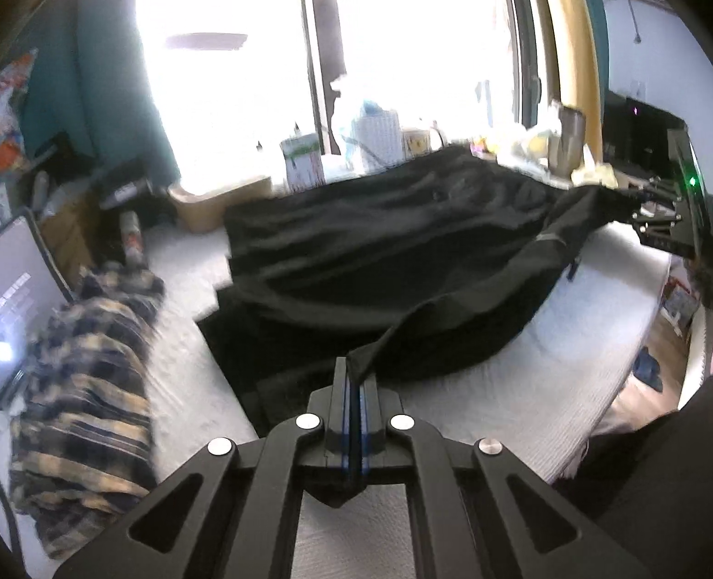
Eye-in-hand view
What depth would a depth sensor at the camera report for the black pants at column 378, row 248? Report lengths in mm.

approx. 229 mm

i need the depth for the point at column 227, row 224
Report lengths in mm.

approx. 335 mm

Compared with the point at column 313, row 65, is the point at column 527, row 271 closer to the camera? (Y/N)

Y

